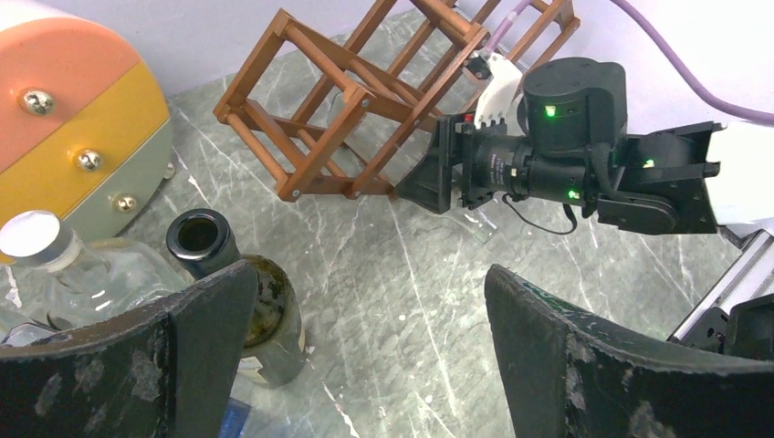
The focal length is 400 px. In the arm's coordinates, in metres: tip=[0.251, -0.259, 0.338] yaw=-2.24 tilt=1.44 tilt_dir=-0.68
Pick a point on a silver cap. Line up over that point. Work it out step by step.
Silver cap: pixel (36, 242)
Spot straight below the gripper: (341, 394)
Offset right in the picture ≈ -0.195 m
Offset up in the picture ≈ 0.047 m
Picture right, in the arm's axes = (cos(yaw), sin(yaw)) = (cos(-2.24), sin(-2.24)) = (-0.620, -0.784)
Picture up, in the arm's axes = (-sin(yaw), cos(yaw)) = (0.784, -0.620)
Move = offset right × picture right + offset up × picture up = -0.195 × (-0.620, -0.784) + 0.047 × (0.784, -0.620) = (0.158, 0.124) m
Goal = tip + move = (0.251, -0.259) + (0.158, 0.124) = (0.409, -0.135) m
Distance to move = √(0.158² + 0.124²) = 0.201 m
Lined up already (within 0.02 m)? 0.201 ≥ 0.02, so no
